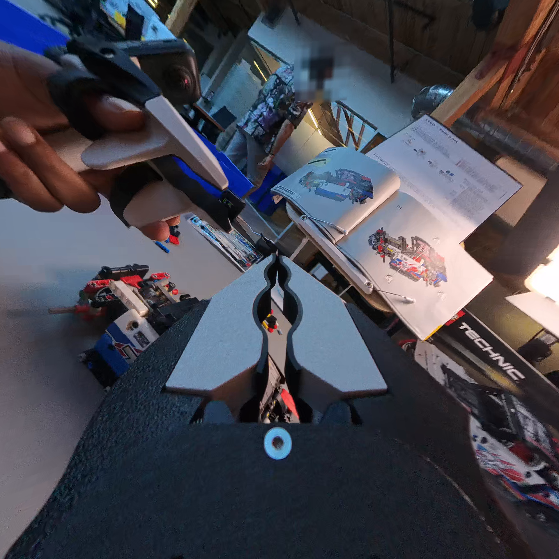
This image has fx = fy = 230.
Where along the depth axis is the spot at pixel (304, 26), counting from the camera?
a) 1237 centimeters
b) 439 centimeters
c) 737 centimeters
b
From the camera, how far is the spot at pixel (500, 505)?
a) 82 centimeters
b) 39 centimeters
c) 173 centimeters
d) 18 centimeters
b
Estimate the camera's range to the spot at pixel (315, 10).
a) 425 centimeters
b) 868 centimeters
a
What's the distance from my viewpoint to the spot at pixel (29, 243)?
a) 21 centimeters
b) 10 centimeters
a
